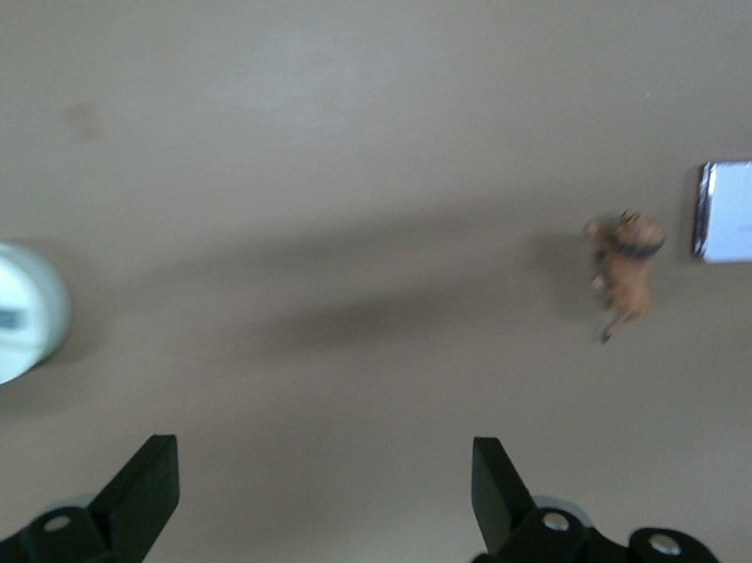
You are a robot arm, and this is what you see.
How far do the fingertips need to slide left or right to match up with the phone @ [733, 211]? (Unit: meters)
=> About 0.337 meters right.
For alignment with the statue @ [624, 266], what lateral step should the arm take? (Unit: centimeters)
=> About 22.6 centimeters right.
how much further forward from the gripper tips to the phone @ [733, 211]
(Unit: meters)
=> Approx. 0.277 meters.
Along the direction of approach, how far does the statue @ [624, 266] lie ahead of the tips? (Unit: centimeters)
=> Roughly 24.3 centimeters.
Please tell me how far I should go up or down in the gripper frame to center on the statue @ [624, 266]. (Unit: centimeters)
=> It's 3.5 centimeters up in the gripper's frame.
